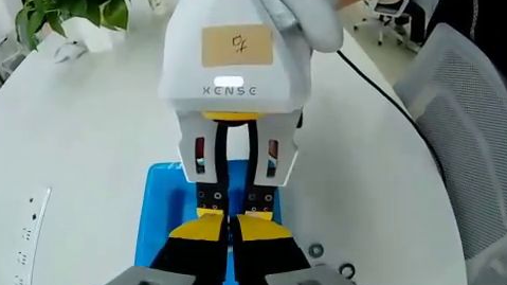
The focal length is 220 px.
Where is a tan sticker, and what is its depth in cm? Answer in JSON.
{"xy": [228, 45], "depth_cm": 7.6}
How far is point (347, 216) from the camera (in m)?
0.200
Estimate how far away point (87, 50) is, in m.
0.529
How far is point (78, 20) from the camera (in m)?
0.430
